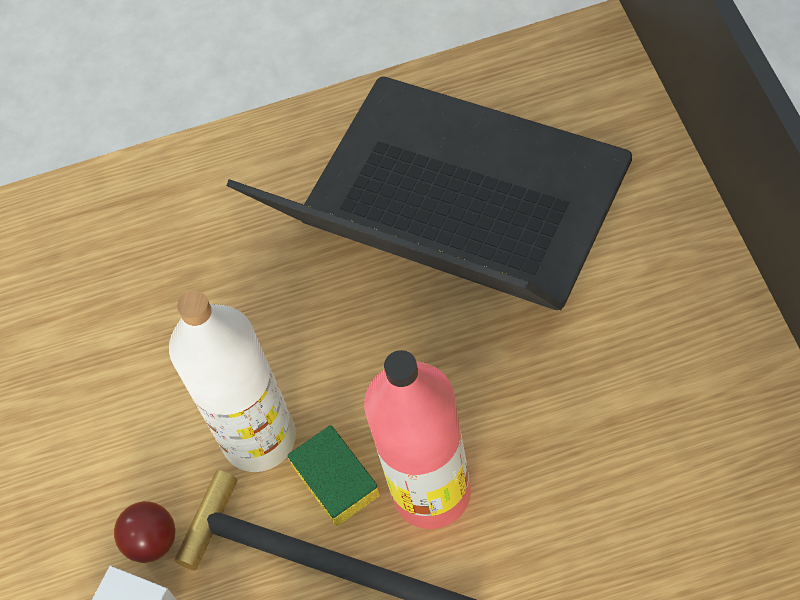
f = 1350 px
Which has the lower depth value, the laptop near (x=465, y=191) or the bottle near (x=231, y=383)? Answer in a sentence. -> It looks like the bottle is nearer.
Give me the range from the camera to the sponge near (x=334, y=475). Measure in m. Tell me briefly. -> Around 1.49 meters.
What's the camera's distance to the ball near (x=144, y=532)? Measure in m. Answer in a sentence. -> It's 1.45 meters away.
